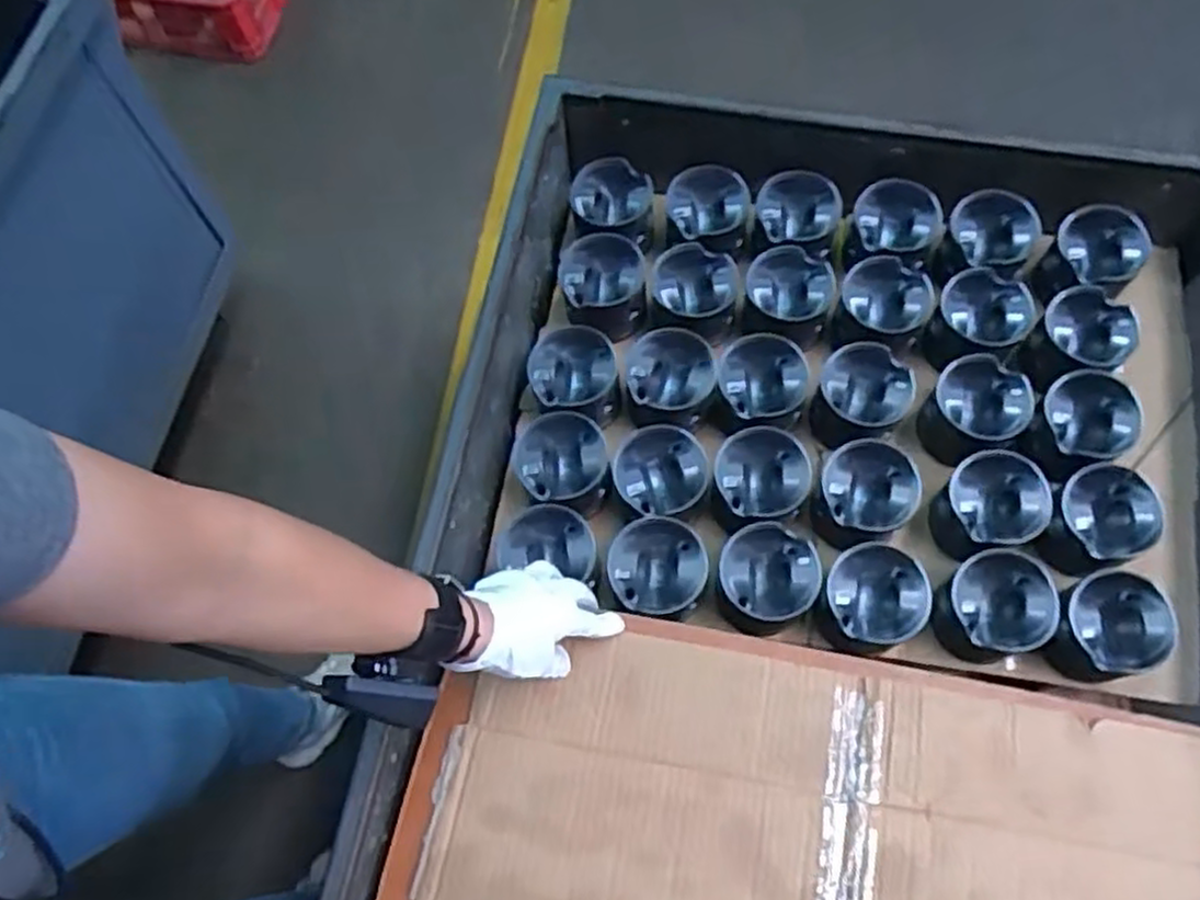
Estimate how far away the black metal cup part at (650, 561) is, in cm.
77.1
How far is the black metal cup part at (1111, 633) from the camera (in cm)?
75.3
